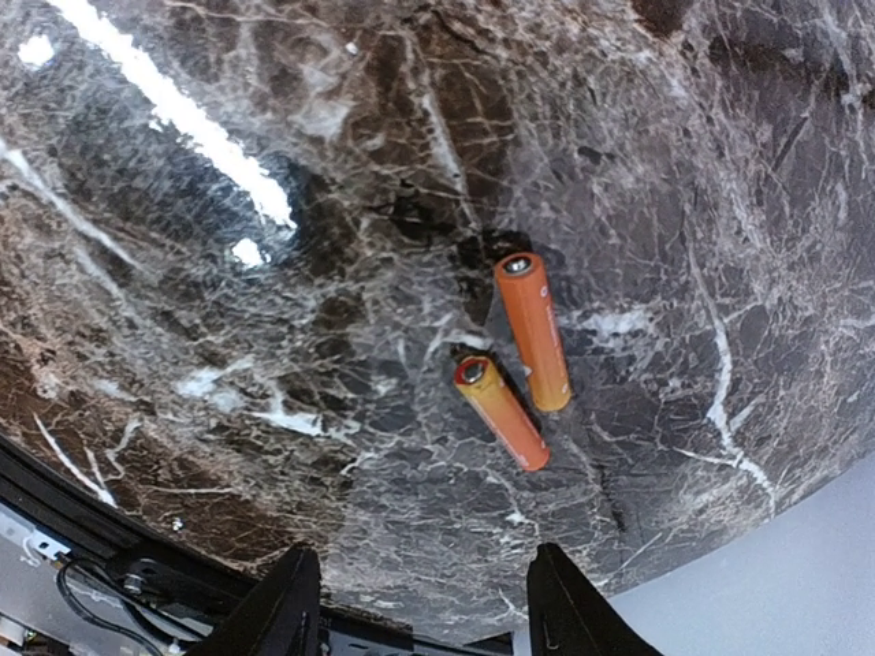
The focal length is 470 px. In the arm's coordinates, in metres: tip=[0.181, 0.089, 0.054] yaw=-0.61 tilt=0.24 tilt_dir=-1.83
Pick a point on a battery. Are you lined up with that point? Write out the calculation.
Battery: at (479, 381)
Spot straight below the gripper: (412, 416)
Error right in the image ≈ 0.016 m
Error up in the image ≈ 0.021 m
Image right, in the arm's axes = (cos(yaw), sin(yaw)) = (cos(-0.61), sin(-0.61)) = (0.820, -0.573)
Image up, in the arm's axes = (-sin(yaw), cos(yaw)) = (0.573, 0.820)
Move = error right × image right + error up × image up = 0.016 × (0.820, -0.573) + 0.021 × (0.573, 0.820) = (0.025, 0.008) m
New position = tip + move = (0.181, 0.089) + (0.025, 0.008) = (0.206, 0.097) m
Distance to move = √(0.025² + 0.008²) = 0.026 m
Lined up (within 0.02 m)? 0.026 ≥ 0.02, so no
